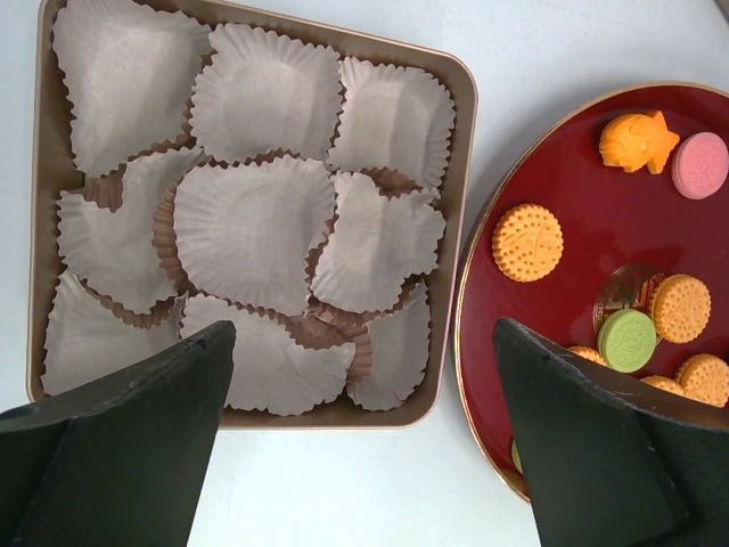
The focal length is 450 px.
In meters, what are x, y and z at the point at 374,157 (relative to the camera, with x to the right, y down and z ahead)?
(0.003, -0.068, 0.254)

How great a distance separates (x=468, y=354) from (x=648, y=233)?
0.16 m

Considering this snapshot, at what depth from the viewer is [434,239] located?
237 mm

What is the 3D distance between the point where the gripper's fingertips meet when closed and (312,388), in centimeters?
10.6

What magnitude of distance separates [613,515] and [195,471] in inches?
3.81

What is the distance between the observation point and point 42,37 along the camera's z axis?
0.17 meters

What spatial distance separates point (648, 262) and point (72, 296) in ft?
1.16

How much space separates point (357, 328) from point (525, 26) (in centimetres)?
21.1

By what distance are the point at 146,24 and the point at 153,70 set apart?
0.069 ft

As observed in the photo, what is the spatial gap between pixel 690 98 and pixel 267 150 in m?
0.27

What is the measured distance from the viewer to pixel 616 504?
3.01 inches

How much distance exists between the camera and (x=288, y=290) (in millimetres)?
237

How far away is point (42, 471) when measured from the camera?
2.46 inches

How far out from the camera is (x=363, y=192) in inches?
9.08

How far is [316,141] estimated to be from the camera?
0.781ft

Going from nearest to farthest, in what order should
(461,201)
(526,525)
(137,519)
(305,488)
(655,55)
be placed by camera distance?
1. (137,519)
2. (461,201)
3. (305,488)
4. (655,55)
5. (526,525)

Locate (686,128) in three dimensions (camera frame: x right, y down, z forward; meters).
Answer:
(0.218, -0.102, 0.302)

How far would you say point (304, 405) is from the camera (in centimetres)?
23.2

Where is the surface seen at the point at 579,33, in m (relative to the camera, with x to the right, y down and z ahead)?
(0.134, -0.155, 0.281)

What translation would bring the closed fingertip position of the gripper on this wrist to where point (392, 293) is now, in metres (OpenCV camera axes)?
(0.015, -0.009, 0.097)

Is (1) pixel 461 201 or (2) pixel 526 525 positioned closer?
(1) pixel 461 201

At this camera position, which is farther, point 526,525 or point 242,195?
point 526,525

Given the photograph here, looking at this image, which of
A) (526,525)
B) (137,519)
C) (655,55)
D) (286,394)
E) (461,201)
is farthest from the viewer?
(526,525)

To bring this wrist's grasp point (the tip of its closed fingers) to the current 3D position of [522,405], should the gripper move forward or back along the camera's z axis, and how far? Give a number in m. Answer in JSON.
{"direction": "back", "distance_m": 0.027}

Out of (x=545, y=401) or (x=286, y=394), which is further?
(x=286, y=394)

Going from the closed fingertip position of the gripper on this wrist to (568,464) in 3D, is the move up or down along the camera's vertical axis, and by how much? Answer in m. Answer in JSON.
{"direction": "down", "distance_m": 0.022}

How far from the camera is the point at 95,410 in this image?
77 millimetres
